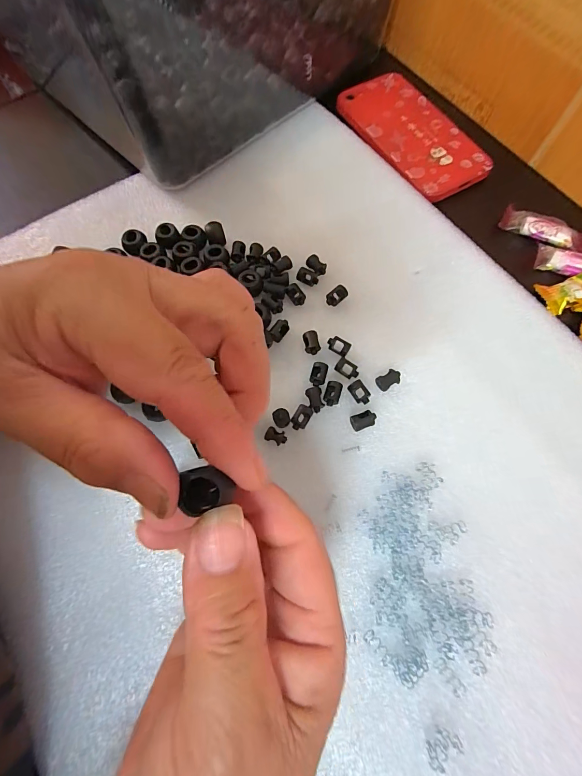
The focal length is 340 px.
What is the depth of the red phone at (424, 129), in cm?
29.1
